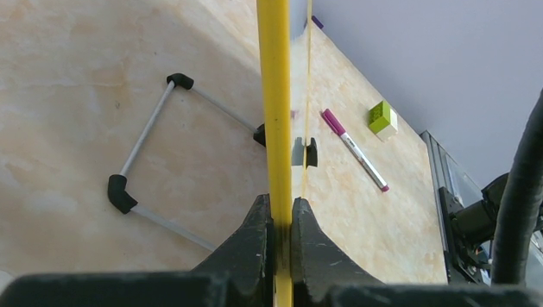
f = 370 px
From this vantage point, how far off is the green block at <381, 118>?
0.619m
From this vantage point, how far off is the point at <437, 128>?
0.869m
From this vantage point, how far off is the point at <432, 182>?
0.701m
From this vantage point, how far off is the point at <229, 147>?
0.343m
From this vantage point, how far off is the point at <424, 191>?
0.634m
